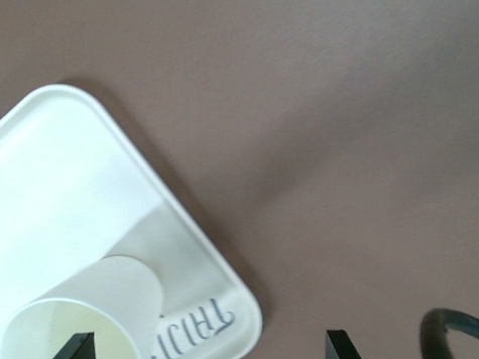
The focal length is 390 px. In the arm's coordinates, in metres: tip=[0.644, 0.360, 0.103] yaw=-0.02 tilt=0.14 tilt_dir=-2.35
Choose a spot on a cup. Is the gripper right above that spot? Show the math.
Cup: at (111, 300)
Going straight down, the gripper lands at: (233, 251)
Gap right in the picture ≈ -0.058 m
Gap up in the picture ≈ -0.004 m
Picture right, in the arm's axes = (cos(yaw), sin(yaw)) = (cos(-0.02), sin(-0.02)) = (1.000, -0.020)
Picture up, in the arm's axes = (-sin(yaw), cos(yaw)) = (0.020, 1.000)
Move = gap right · picture right + gap up · picture up = -0.058 · (1.000, -0.020) + (-0.004) · (0.020, 1.000) = (-0.058, -0.003) m
Target = tip + move = (0.644, 0.360) + (-0.058, -0.003) = (0.586, 0.357) m
Length of the move = √((-0.058)² + (-0.003)²) = 0.058 m
Lined up (within 0.02 m)? 0.058 ≥ 0.02, so no
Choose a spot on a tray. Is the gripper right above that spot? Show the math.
Tray: at (53, 194)
Going straight down, the gripper lands at: (233, 251)
Gap right in the picture ≈ -0.118 m
Gap up in the picture ≈ 0.040 m
Picture right, in the arm's axes = (cos(yaw), sin(yaw)) = (cos(-0.02), sin(-0.02)) = (1.000, -0.020)
Picture up, in the arm's axes = (-sin(yaw), cos(yaw)) = (0.020, 1.000)
Move = gap right · picture right + gap up · picture up = -0.118 · (1.000, -0.020) + 0.040 · (0.020, 1.000) = (-0.117, 0.042) m
Target = tip + move = (0.644, 0.360) + (-0.117, 0.042) = (0.527, 0.402) m
Length of the move = √((-0.117)² + 0.042²) = 0.124 m
Lined up (within 0.02 m)? 0.124 ≥ 0.02, so no
